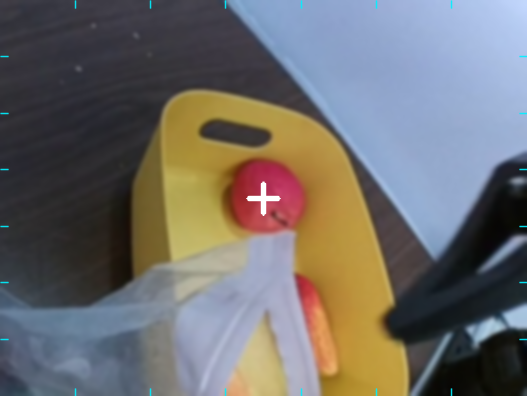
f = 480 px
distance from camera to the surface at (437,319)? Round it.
Somewhere near 11 cm.
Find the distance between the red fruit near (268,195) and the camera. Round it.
The camera is 49 cm from the red fruit near (268,195).
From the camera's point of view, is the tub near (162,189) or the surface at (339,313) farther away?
The surface at (339,313) is further.
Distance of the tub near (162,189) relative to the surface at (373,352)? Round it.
Roughly 24 cm.
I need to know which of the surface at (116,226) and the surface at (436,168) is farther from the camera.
The surface at (436,168) is farther.
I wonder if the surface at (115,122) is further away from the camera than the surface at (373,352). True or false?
True.
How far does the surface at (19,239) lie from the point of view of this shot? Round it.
Its depth is about 38 cm.
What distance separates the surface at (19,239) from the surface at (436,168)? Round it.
I get 58 cm.
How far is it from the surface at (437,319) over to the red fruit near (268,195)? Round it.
roughly 38 cm
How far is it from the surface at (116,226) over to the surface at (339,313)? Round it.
My estimate is 24 cm.
